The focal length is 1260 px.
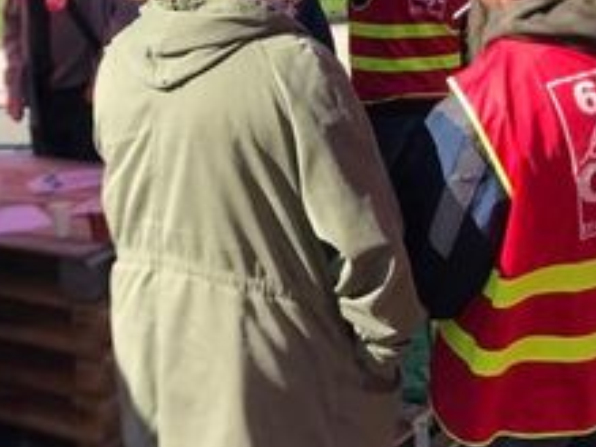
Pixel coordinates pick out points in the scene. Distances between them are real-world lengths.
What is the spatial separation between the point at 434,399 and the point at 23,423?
185 centimetres

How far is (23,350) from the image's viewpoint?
13.1ft

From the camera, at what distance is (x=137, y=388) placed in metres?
2.36

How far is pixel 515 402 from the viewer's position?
2339 mm

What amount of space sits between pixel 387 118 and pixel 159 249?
11.4ft

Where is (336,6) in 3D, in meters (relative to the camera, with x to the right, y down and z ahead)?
(0.55, -3.12, 18.16)

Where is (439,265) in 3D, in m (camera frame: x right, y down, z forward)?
(0.25, 0.07, 2.28)

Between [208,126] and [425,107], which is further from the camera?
[425,107]

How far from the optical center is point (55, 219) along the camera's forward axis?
3.86 meters

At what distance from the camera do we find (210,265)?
2.19m

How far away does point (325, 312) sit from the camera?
221 cm

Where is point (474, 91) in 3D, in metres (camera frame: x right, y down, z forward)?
(0.30, -0.23, 2.23)

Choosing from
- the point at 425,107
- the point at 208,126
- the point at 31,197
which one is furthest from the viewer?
the point at 425,107

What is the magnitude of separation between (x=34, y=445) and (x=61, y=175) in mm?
1112

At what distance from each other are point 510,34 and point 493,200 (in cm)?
30

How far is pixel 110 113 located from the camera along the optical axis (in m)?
2.29

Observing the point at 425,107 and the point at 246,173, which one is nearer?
the point at 246,173

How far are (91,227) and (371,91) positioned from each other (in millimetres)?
2040

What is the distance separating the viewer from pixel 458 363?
2.41 meters

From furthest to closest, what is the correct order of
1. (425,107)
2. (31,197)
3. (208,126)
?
(425,107) → (31,197) → (208,126)

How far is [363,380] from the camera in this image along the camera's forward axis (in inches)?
89.8

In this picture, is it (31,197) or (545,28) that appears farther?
(31,197)

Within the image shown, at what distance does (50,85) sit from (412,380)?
2246 millimetres
